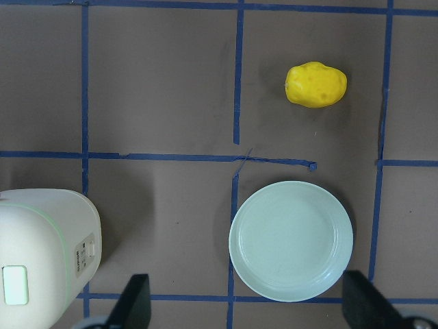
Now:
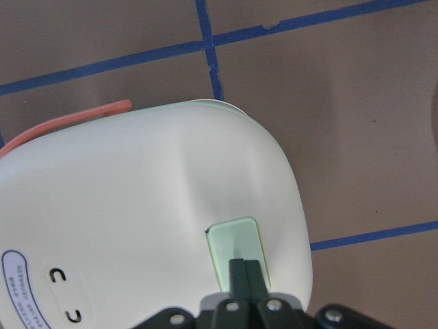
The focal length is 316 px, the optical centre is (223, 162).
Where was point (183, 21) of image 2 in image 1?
[72, 140]
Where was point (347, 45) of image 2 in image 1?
[166, 175]
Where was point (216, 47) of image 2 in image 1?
[89, 159]
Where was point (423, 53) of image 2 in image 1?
[211, 190]
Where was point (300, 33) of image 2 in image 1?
[140, 162]
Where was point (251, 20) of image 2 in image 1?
[112, 149]
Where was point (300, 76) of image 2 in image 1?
[137, 187]
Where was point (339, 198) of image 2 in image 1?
[151, 267]
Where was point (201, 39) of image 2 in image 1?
[81, 152]
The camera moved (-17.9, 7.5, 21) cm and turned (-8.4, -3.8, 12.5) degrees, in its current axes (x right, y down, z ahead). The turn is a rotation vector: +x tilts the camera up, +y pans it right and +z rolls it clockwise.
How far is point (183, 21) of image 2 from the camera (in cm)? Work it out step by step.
In image 1: (72, 140)
Lens distortion: small
With the camera's turn undone = (72, 140) rotated by (8.4, 3.8, -12.5) degrees = (89, 125)
Parallax in y = 125 - 21 = 104 px
Pixels from centre = 125 - 162 = -37 px
Depth = (focal length * move down - pixels from centre * move ahead) / parallax = (316 * 7.5 - (-37) * 21) / 104 = (2370 - (-777)) / 104 = 3147 / 104 = 30.3 cm
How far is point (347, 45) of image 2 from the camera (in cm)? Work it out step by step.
In image 1: (166, 175)
Lens distortion: small
With the camera's turn undone = (166, 175) rotated by (8.4, 3.8, -12.5) degrees = (186, 139)
Parallax in x = 186 - 347 = -161 px
Pixels from centre = 186 - 223 = -37 px
Depth = (focal length * move right - pixels from centre * move ahead) / parallax = (316 * (-17.9) - (-37) * 21) / (-161) = (-5656.4 - (-777)) / (-161) = -4879.4 / (-161) = 30.3 cm
